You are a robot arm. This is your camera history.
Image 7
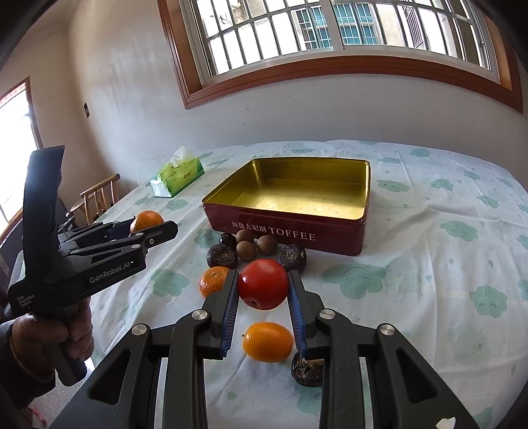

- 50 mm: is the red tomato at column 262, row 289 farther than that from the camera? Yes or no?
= yes
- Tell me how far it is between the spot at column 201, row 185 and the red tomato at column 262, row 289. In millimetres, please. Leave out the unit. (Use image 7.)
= 444
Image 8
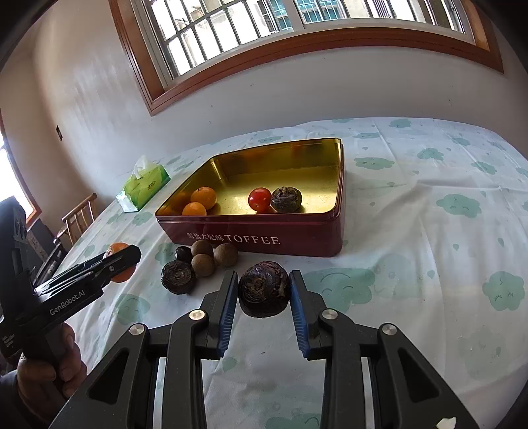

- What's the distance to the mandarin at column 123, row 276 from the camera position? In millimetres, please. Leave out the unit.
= 153
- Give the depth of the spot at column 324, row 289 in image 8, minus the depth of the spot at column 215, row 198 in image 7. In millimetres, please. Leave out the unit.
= -174
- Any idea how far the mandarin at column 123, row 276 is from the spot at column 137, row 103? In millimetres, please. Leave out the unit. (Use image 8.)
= 1058
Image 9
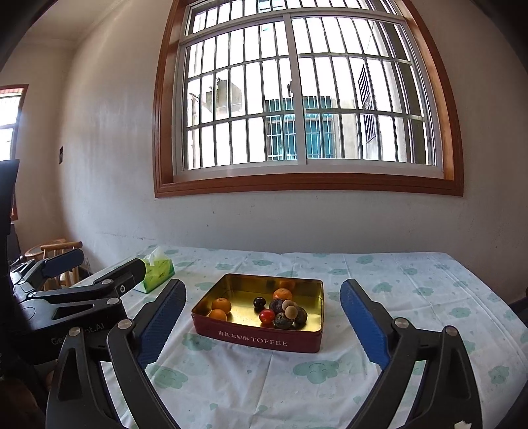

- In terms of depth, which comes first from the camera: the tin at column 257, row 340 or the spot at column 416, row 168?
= tin at column 257, row 340
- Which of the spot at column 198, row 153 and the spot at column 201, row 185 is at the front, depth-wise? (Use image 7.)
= spot at column 201, row 185
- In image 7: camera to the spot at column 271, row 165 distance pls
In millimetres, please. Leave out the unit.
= 403
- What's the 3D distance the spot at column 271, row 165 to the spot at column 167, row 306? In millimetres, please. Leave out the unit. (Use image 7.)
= 321
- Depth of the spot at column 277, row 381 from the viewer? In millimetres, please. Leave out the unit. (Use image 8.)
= 111
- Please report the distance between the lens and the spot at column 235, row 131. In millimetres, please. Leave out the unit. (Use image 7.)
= 854
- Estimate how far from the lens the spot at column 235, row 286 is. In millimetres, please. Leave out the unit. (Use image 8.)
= 110
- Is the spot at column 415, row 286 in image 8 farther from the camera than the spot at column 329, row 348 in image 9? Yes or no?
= no
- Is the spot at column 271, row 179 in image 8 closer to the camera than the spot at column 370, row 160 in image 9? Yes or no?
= yes
